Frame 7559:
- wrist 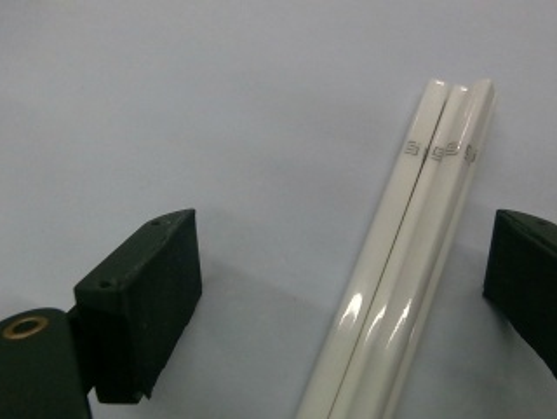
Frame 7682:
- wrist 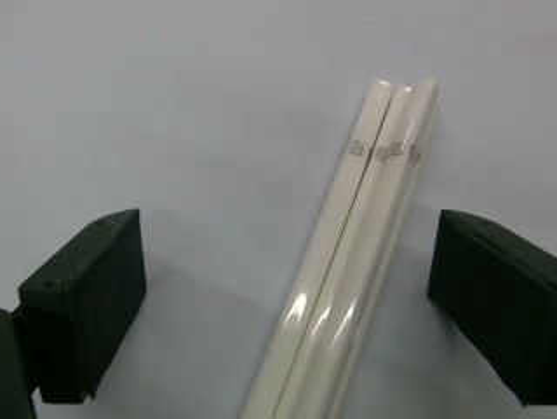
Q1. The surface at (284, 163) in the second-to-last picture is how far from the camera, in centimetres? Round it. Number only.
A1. 12

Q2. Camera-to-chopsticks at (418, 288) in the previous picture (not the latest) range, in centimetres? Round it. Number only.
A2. 9

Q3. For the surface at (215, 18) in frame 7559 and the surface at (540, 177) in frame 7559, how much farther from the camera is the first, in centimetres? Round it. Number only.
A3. 4

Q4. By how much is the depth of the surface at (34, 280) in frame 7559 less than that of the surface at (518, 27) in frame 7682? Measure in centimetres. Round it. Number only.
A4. 5

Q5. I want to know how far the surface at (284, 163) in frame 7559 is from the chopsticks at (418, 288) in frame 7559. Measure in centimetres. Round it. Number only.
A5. 6

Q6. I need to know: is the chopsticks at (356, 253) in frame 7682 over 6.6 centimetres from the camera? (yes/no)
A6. yes

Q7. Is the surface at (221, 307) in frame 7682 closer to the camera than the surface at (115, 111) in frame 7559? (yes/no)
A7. yes

